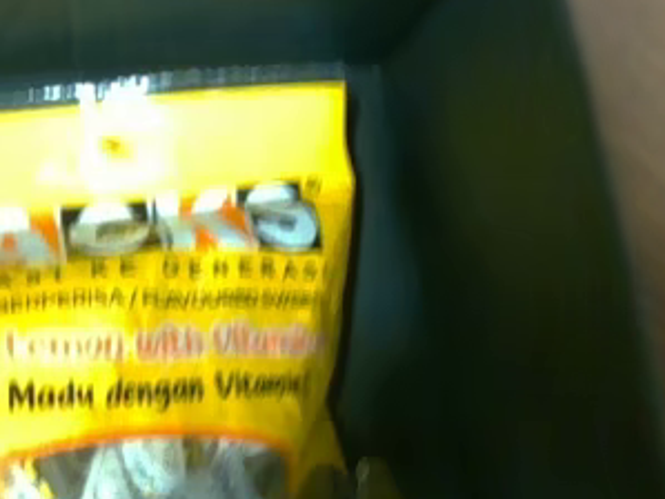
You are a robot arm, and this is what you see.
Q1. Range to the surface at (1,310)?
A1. 0.132 metres

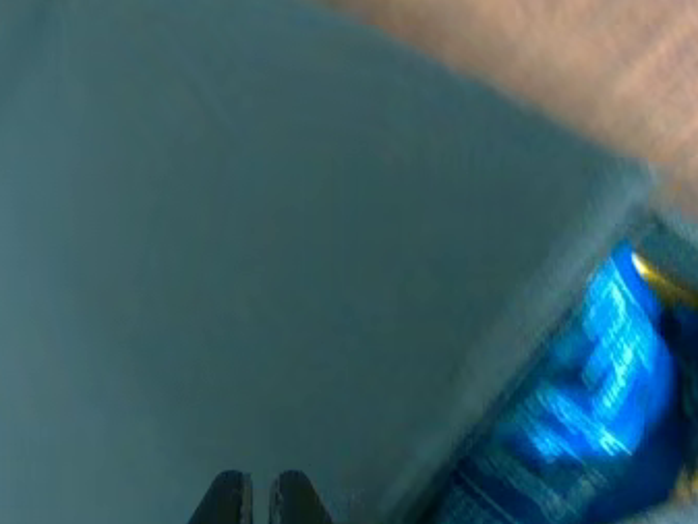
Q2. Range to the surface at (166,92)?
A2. 0.161 metres

